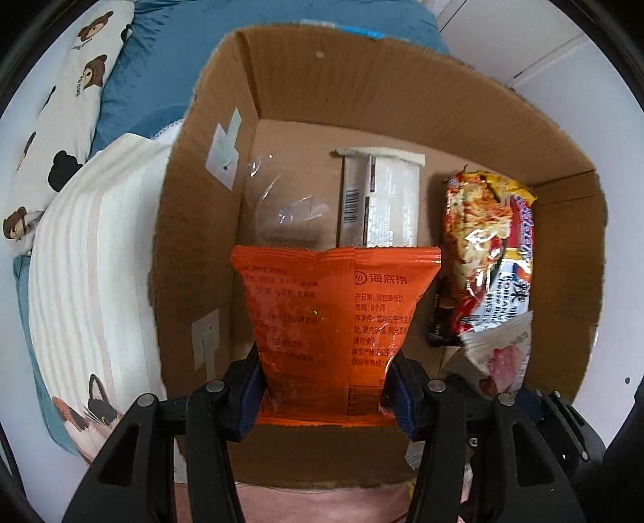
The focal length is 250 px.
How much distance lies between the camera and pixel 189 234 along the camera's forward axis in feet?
0.37

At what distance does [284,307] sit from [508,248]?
190 millimetres

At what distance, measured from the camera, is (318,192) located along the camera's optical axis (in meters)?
0.19

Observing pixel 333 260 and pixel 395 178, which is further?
pixel 395 178

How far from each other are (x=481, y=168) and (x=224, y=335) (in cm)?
28.6

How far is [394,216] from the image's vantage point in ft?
0.54

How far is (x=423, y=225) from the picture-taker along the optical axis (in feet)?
0.66

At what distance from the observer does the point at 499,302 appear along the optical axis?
0.17 metres

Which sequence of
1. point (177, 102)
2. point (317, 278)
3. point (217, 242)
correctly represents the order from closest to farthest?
point (317, 278)
point (217, 242)
point (177, 102)

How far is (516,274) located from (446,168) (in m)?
0.12

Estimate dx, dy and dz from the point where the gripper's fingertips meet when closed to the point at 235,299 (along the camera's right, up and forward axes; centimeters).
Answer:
(-6.7, 1.5, 5.3)

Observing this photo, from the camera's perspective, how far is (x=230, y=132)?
130 mm

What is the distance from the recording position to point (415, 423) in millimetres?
63

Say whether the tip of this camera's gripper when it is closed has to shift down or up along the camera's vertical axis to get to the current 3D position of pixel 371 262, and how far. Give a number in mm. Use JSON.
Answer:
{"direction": "up", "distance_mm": 39}

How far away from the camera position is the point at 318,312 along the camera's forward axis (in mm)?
85

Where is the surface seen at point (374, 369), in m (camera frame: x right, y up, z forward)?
(0.020, -0.036, 0.087)

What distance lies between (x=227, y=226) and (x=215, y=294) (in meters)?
0.05

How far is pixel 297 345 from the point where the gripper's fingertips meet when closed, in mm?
46

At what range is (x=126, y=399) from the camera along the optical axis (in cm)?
16.2

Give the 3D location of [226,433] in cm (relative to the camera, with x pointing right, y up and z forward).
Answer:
(-3.0, -4.9, 6.1)

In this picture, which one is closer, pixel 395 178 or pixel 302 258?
pixel 302 258

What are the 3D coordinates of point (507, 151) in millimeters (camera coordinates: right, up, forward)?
(172, 114, 159)

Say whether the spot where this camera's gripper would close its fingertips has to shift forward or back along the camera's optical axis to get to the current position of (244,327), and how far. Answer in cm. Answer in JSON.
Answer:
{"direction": "forward", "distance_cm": 5.6}

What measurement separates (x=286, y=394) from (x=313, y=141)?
18.6cm

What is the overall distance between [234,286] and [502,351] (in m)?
0.18

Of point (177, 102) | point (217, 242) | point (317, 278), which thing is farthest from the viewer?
point (177, 102)

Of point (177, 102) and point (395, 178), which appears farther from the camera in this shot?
point (177, 102)
